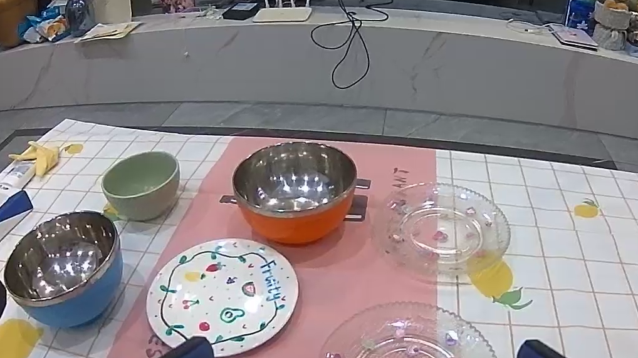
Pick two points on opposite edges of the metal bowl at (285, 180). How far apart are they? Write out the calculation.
Physical size ≈ 12.5 cm
Edge pixels: (232, 179), (356, 179)
Size in pixels = 356 - 232 = 124 px
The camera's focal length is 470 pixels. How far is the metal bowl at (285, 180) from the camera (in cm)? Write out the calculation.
Depth = focal length * physical size / size in pixels = 470 * 12.5 / 124 = 47.4 cm
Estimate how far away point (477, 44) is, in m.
1.389
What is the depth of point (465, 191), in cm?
55.1
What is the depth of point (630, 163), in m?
1.377
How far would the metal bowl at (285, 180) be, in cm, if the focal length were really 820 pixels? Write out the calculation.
Depth = focal length * physical size / size in pixels = 820 * 12.5 / 124 = 82.7 cm
